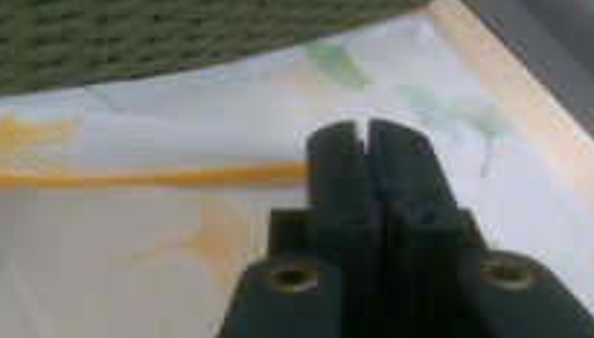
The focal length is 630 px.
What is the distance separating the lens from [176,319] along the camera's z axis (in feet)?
0.92

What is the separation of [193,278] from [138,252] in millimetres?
28

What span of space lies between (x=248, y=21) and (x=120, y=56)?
0.250 ft

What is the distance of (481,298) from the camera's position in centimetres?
6.8

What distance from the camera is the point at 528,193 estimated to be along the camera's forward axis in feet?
1.31

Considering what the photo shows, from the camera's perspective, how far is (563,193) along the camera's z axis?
41.1cm

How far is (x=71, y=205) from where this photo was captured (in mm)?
289

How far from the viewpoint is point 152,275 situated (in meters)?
0.29

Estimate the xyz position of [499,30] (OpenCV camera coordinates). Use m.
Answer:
(0.526, -0.361, 1.620)

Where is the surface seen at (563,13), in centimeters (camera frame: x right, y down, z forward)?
(76.6, -44.8, 178.2)

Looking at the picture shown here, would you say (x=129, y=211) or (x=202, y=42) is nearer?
(x=129, y=211)

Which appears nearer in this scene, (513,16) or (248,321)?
(248,321)

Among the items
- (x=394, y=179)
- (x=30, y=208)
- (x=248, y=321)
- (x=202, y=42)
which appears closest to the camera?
(x=248, y=321)

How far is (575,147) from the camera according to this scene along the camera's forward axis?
44.3 cm

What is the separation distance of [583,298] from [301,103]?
7.83 inches

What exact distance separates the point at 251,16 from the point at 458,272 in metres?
0.29

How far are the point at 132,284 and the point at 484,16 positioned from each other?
60.33 inches

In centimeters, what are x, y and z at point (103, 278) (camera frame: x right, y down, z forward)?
(-8.4, 4.7, 27.8)

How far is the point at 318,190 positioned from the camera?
90 millimetres

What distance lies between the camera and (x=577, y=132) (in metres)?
0.45

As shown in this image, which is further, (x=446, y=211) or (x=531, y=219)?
(x=531, y=219)

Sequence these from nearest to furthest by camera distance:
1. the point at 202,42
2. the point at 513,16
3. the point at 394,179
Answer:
the point at 394,179, the point at 202,42, the point at 513,16

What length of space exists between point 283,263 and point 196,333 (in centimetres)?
21.6
